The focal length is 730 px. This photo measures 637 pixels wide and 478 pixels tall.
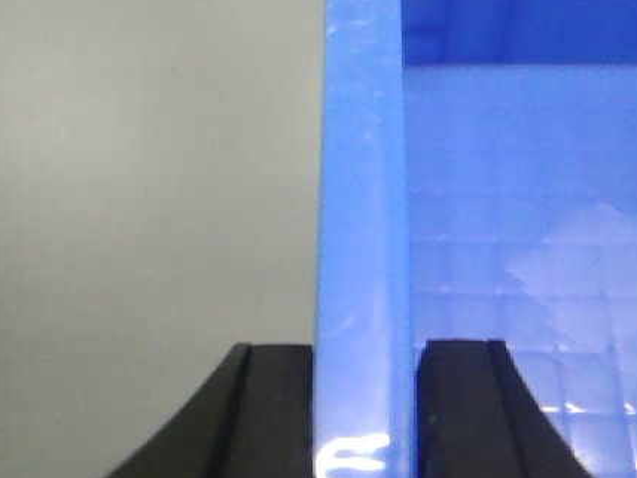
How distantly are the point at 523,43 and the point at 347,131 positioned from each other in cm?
22.2

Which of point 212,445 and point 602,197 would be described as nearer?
point 212,445

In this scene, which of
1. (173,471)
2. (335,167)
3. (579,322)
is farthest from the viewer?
(579,322)

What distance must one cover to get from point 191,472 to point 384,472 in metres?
0.028

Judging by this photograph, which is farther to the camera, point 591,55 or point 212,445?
point 591,55

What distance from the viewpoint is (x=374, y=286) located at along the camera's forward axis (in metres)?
0.107

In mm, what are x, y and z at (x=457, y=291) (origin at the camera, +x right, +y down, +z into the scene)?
(56, 21, 294)

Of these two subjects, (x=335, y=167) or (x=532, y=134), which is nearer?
(x=335, y=167)

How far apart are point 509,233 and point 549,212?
0.018 metres

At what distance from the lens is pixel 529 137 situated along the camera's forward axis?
30.5 centimetres

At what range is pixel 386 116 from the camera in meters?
0.116

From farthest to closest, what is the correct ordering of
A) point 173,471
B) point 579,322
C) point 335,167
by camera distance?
1. point 579,322
2. point 335,167
3. point 173,471

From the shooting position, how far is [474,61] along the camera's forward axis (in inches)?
12.83

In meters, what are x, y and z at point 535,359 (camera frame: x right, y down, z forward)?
(0.086, 0.047, 0.289)

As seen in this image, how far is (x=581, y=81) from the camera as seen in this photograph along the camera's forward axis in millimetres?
311

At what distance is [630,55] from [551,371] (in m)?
0.141

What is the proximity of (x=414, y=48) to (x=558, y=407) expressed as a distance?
0.166 metres

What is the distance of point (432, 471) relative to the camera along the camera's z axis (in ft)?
0.305

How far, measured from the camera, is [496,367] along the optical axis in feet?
0.349

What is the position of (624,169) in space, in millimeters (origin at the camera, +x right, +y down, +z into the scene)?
(126, -29, 295)

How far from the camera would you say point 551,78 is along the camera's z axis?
31.2 centimetres

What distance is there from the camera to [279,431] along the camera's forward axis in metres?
0.097

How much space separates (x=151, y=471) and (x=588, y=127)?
267mm
